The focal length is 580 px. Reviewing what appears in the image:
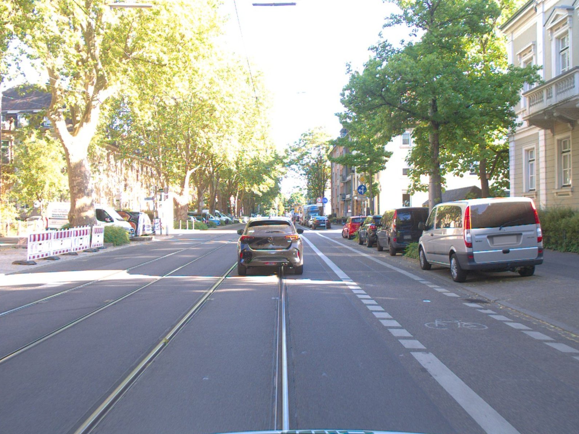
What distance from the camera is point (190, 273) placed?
51.4 feet

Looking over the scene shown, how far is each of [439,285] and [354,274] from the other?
8.68 ft

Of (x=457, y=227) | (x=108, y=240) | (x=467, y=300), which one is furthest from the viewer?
(x=108, y=240)

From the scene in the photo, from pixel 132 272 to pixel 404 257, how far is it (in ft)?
32.2

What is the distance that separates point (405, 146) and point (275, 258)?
46.3 m

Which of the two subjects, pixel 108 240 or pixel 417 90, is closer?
pixel 417 90

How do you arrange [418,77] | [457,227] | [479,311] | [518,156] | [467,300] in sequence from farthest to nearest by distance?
[518,156]
[418,77]
[457,227]
[467,300]
[479,311]

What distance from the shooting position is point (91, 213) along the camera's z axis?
32.4 metres

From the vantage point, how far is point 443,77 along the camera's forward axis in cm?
1869

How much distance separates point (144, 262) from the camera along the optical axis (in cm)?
1953

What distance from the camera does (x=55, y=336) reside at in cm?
768

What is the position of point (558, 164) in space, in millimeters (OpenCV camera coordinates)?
(10529, -1978, 22707)

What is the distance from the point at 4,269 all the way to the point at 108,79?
15417 millimetres

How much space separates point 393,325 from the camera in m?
8.23

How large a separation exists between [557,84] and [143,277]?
51.1 feet

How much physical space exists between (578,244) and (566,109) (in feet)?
16.5

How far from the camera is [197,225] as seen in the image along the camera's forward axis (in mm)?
63028

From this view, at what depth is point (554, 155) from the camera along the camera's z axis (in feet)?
75.4

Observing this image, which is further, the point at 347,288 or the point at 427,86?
the point at 427,86

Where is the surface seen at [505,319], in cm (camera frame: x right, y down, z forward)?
(330, 149, 891)

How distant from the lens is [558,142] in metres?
22.7

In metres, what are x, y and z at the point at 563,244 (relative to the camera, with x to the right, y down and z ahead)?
(9.13, 0.86, 19.35)
